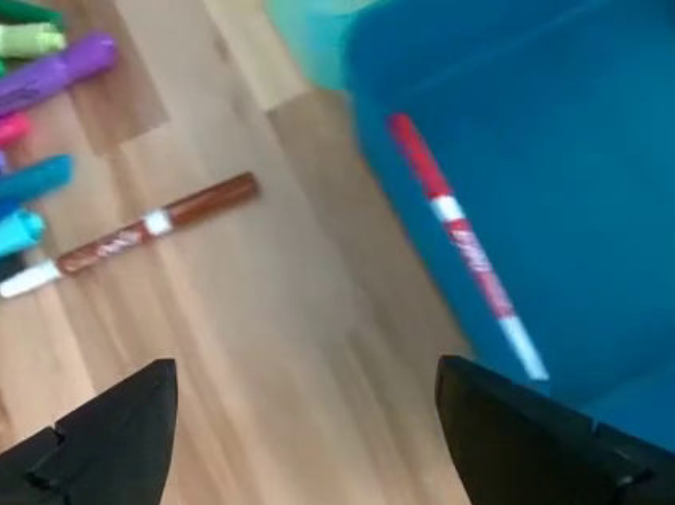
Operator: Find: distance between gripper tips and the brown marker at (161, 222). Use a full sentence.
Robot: Distance from the claw tips to the brown marker at (161, 222) is estimated at 162 millimetres.
